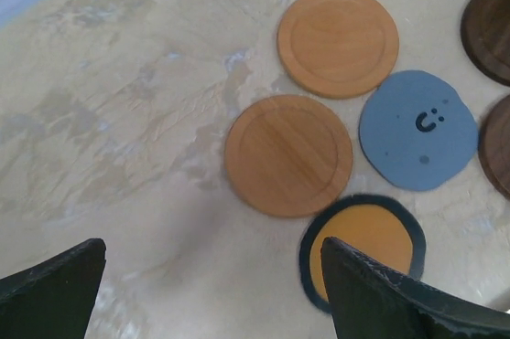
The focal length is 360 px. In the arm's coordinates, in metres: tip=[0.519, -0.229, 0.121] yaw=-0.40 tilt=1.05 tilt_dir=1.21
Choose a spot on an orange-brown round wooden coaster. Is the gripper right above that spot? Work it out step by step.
Orange-brown round wooden coaster: at (288, 153)
Spot straight below the gripper: (227, 253)
Offset right in the picture: about 0.044 m
Offset up in the picture: about 0.070 m
Picture right, in the arm's axes = (cos(yaw), sin(yaw)) = (cos(-0.40), sin(-0.40)) = (0.921, -0.389)
Picture up, in the arm's axes = (-sin(yaw), cos(yaw)) = (0.389, 0.921)
Move = offset right * picture right + offset up * picture up = 0.044 * (0.921, -0.389) + 0.070 * (0.389, 0.921) = (0.068, 0.047) m
Goal = tip + move = (0.519, -0.229) + (0.068, 0.047) = (0.587, -0.182) m
Distance to move = sqrt(0.068^2 + 0.047^2) = 0.083 m
Lined up (within 0.02 m)? 0.083 >= 0.02, so no
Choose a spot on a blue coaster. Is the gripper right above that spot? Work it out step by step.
Blue coaster: at (419, 135)
Spot straight below the gripper: (227, 253)
Offset right in the picture: about 0.139 m
Offset up in the picture: about 0.084 m
Picture right, in the arm's axes = (cos(yaw), sin(yaw)) = (cos(-0.40), sin(-0.40)) = (0.921, -0.389)
Picture up, in the arm's axes = (-sin(yaw), cos(yaw)) = (0.389, 0.921)
Move = offset right * picture right + offset up * picture up = 0.139 * (0.921, -0.389) + 0.084 * (0.389, 0.921) = (0.161, 0.023) m
Goal = tip + move = (0.519, -0.229) + (0.161, 0.023) = (0.680, -0.206) m
Distance to move = sqrt(0.161^2 + 0.023^2) = 0.163 m
Lined up (within 0.02 m)? 0.163 >= 0.02, so no
